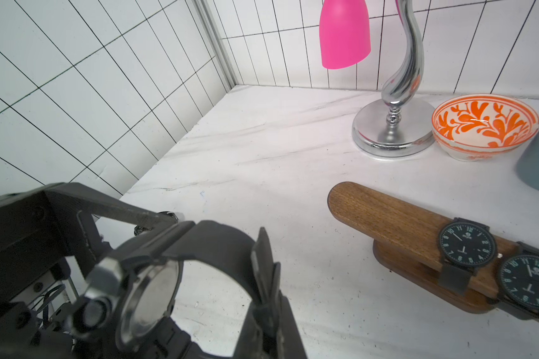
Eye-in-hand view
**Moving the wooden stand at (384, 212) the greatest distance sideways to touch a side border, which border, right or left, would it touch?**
Left

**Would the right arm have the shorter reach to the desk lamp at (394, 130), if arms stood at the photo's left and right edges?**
Yes

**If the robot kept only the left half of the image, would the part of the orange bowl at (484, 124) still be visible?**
No

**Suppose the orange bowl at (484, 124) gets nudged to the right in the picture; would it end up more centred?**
No

